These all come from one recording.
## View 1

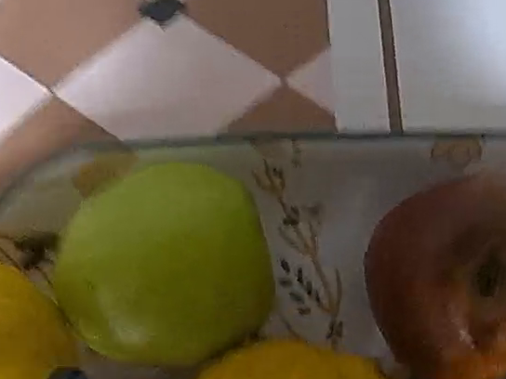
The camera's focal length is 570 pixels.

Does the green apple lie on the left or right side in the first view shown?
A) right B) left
B)
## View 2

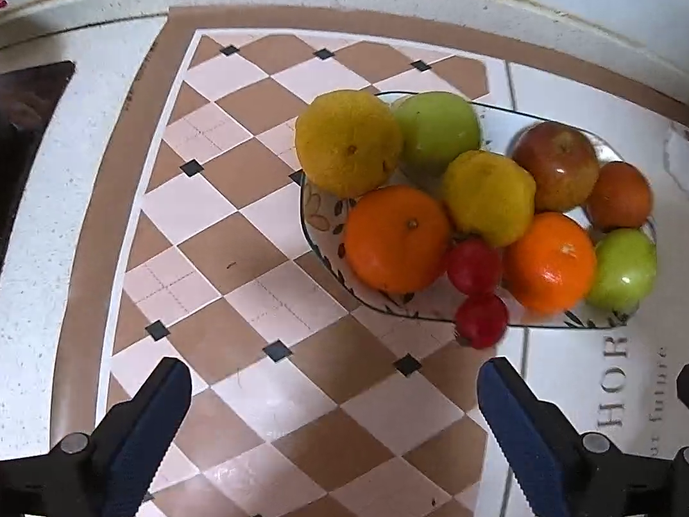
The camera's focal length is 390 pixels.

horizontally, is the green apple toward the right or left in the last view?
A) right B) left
A)
